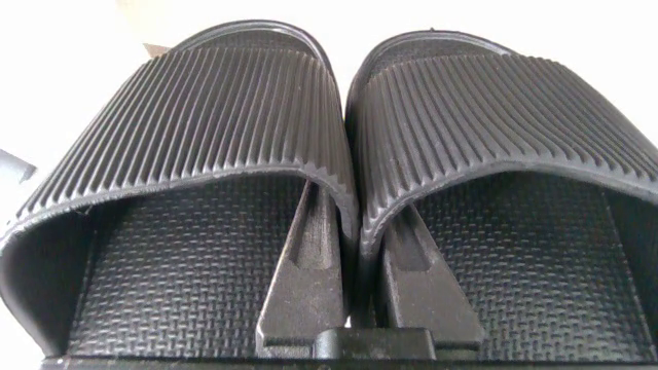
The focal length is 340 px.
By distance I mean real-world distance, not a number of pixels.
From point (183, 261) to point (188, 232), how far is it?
1.2 cm

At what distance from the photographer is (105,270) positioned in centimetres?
13.0

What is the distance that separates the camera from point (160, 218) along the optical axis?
144mm

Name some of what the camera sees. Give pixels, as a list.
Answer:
- black slippers (248, 113)

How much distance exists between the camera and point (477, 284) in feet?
0.433

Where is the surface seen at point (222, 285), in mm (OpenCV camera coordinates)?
(-41, 40, 132)

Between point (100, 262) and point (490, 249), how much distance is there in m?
0.158

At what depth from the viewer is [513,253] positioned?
5.38 inches

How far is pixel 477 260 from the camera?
0.138 m

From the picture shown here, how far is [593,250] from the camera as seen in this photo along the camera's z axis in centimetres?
13.1

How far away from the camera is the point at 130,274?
0.130 metres

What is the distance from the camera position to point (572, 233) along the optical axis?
0.445 feet

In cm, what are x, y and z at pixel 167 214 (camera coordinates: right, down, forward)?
(-6.9, 1.3, 14.4)

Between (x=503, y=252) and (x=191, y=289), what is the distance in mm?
127
